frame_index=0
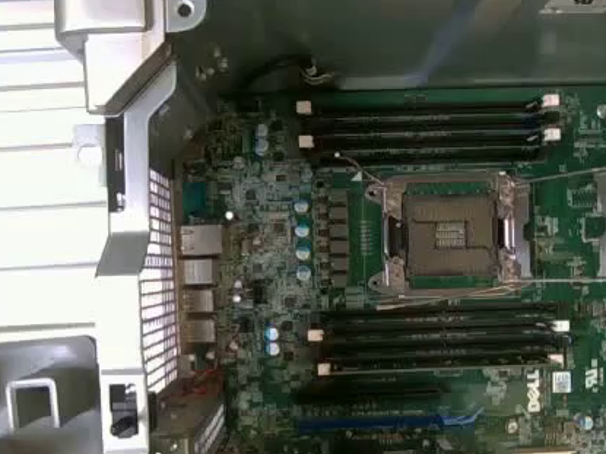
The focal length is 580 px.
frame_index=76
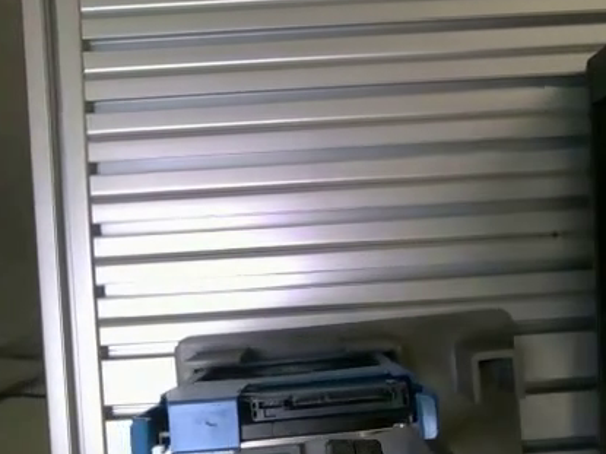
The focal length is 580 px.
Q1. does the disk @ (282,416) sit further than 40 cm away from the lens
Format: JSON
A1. {"estimate": false}

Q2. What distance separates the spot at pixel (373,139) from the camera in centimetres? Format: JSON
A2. {"estimate_cm": 37.7}

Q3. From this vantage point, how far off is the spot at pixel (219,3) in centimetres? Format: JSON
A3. {"estimate_cm": 38.7}

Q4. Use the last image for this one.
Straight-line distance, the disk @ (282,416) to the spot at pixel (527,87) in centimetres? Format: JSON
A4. {"estimate_cm": 27.8}

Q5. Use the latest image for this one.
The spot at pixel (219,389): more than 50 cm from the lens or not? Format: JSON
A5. {"estimate": false}

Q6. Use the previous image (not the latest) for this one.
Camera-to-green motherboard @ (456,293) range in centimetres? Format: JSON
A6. {"estimate_cm": 35.3}

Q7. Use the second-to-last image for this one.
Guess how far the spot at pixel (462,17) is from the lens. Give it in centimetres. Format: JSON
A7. {"estimate_cm": 25.7}

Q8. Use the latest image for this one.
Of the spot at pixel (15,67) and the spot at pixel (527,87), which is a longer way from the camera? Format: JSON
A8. {"estimate": "spot at pixel (15,67)"}

